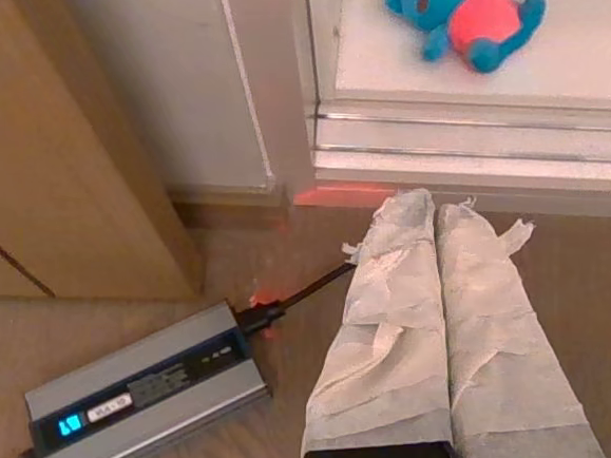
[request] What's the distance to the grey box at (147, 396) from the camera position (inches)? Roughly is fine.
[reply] The camera is 26 in from the grey box at (147, 396).
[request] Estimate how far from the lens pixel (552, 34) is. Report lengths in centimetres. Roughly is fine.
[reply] Maybe 79 cm.
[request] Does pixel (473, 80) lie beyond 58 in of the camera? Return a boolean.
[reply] false
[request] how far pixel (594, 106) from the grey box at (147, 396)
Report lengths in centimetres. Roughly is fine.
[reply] roughly 57 cm
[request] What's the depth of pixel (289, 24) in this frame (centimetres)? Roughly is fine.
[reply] Depth: 54 cm.
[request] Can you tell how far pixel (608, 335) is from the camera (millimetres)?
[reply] 714 mm, roughly.
